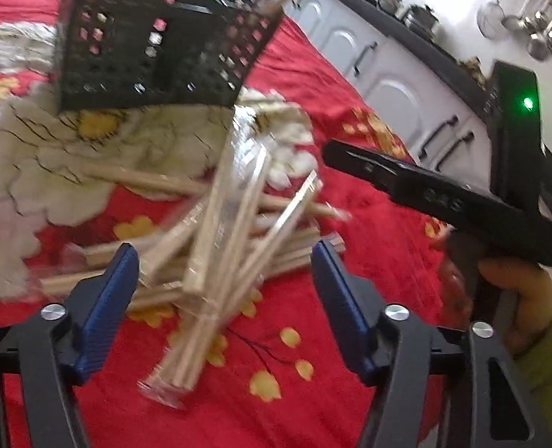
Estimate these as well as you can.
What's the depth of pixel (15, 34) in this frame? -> 18.9 centimeters
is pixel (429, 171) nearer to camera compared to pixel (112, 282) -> nope
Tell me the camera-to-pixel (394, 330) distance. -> 7.8 centimeters
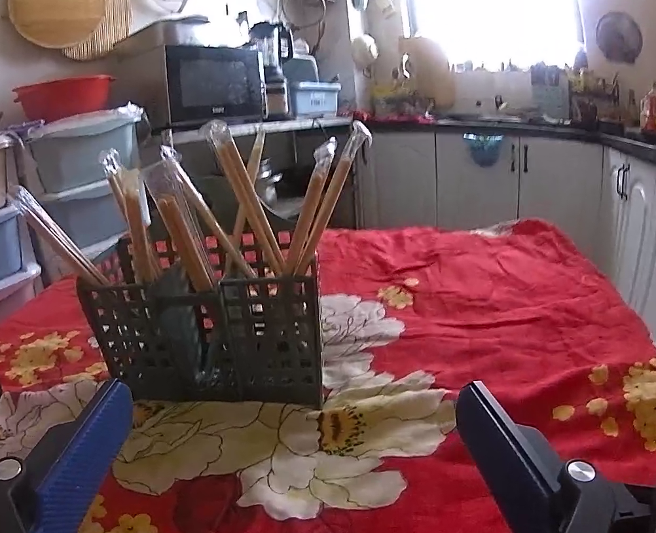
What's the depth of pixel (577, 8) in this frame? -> 167.0 centimeters
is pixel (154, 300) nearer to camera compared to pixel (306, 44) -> yep
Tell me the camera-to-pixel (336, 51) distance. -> 213.5 centimeters
